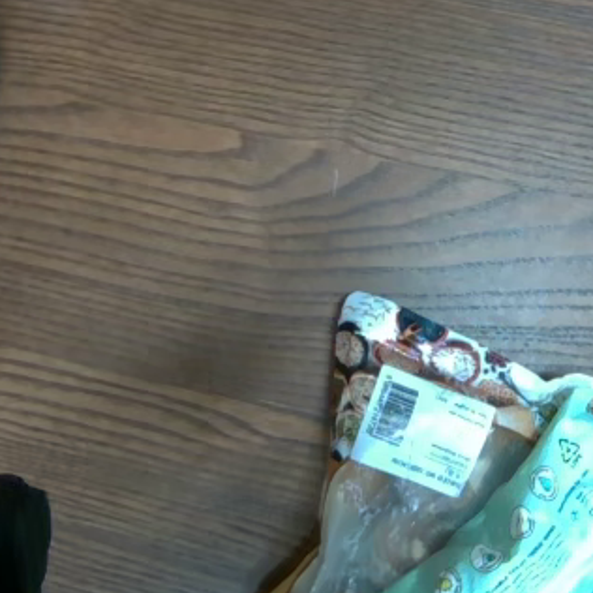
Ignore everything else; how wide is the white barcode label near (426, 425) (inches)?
About 1.9 inches
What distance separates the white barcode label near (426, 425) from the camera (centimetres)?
About 24.0 centimetres
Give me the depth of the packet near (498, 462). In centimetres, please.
About 24.1 centimetres
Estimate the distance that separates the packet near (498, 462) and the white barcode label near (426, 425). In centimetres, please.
About 3.2 centimetres
